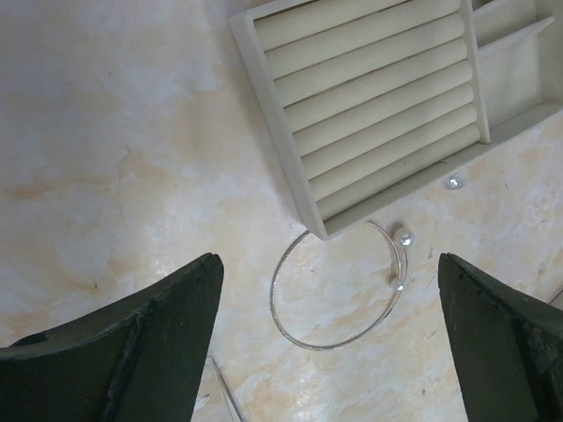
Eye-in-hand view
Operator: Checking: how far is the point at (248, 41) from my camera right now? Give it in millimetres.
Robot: 208 millimetres.
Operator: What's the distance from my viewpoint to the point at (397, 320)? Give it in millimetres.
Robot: 328 millimetres.
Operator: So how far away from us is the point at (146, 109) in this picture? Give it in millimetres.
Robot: 219 millimetres.
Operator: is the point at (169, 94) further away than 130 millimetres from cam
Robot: Yes.
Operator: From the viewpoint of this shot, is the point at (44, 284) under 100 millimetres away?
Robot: No.
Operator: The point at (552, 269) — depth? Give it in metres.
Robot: 0.386 metres.
